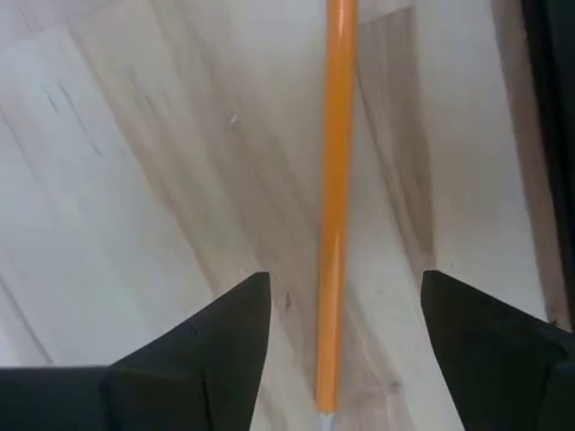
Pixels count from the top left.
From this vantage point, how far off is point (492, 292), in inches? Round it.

5 inches

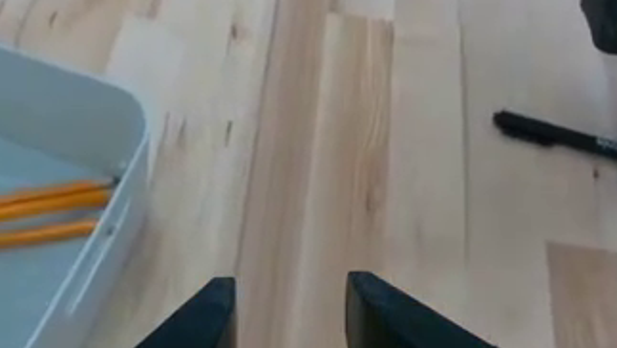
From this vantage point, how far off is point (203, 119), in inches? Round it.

14 inches

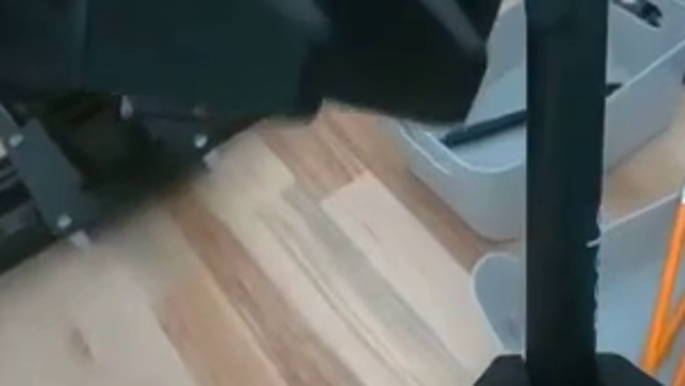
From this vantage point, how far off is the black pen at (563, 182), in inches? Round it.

4 inches

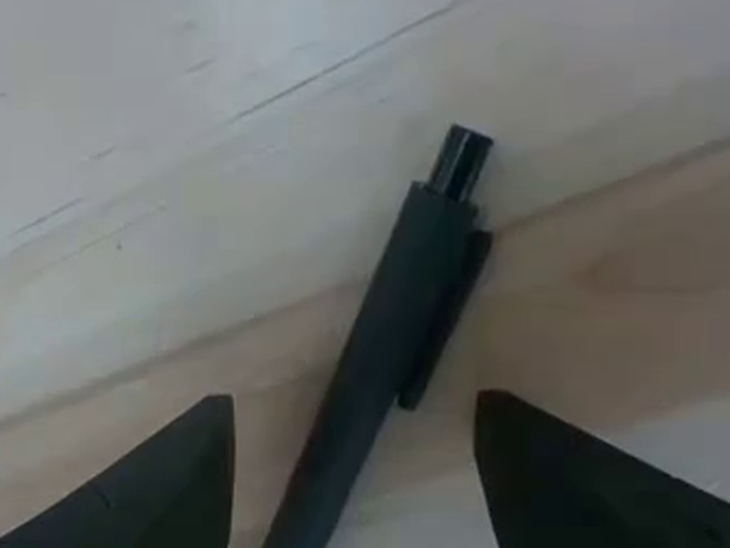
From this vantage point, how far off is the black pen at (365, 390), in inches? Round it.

4 inches

